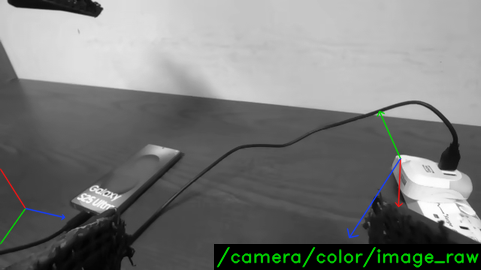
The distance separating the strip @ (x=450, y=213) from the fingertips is 31cm.
